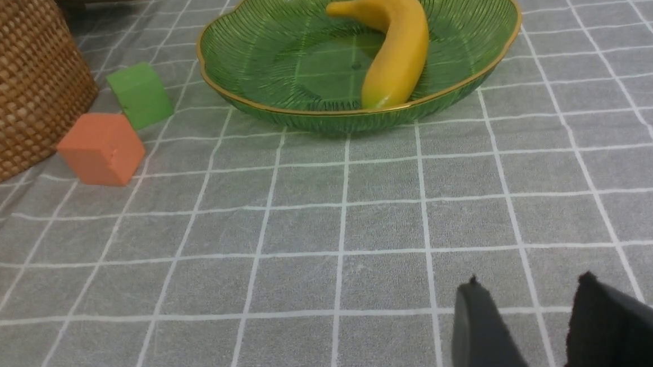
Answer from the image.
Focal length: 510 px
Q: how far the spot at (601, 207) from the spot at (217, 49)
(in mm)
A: The real-world distance between the spot at (601, 207) and the spot at (217, 49) is approximately 308 mm.
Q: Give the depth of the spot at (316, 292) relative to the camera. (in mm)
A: The range from the camera to the spot at (316, 292) is 269 mm.
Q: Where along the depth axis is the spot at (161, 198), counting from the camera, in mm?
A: The camera sees the spot at (161, 198) at a depth of 345 mm.
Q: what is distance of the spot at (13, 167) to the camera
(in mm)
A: The camera is separated from the spot at (13, 167) by 392 mm.
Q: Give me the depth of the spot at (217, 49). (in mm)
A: In camera coordinates, the spot at (217, 49) has a depth of 425 mm.
